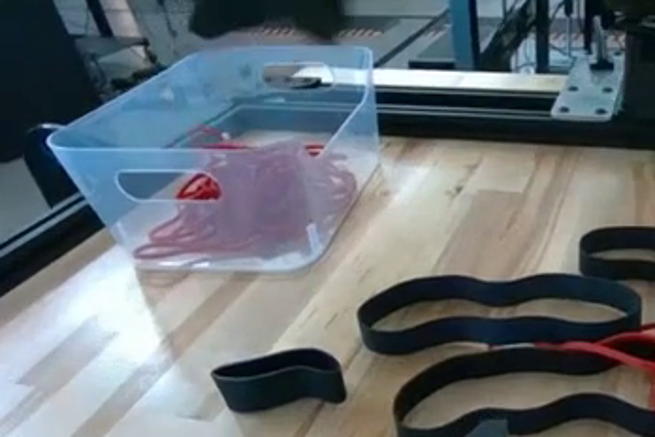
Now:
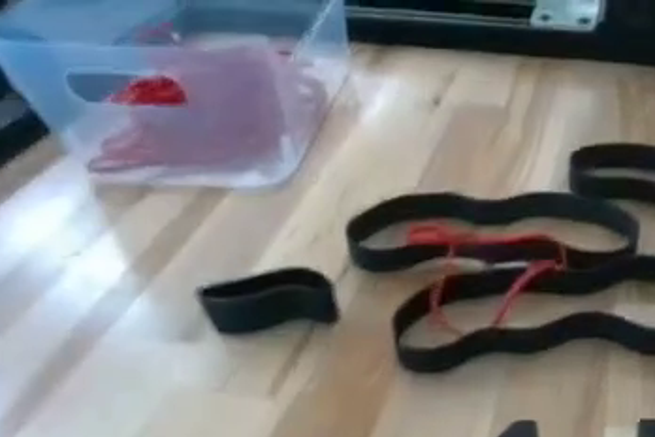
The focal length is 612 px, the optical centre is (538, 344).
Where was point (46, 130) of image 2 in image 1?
[101, 223]
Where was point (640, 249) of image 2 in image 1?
[644, 329]
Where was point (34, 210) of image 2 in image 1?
[84, 293]
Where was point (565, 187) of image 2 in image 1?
[575, 269]
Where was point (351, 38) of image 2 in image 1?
[381, 133]
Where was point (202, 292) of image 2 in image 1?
[215, 372]
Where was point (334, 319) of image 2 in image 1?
[341, 399]
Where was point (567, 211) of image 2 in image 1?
[574, 292]
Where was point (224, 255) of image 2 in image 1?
[247, 335]
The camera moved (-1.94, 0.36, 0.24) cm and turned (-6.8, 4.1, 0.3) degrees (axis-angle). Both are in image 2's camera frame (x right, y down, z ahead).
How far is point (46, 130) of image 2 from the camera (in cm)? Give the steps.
Same point in image 1: (101, 223)
Lens distortion: too large to triangulate
Depth by eye ≈ 37.6 cm
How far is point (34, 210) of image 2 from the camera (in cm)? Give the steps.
Same point in image 1: (84, 293)
Lens distortion: too large to triangulate
Depth by eye ≈ 32.6 cm
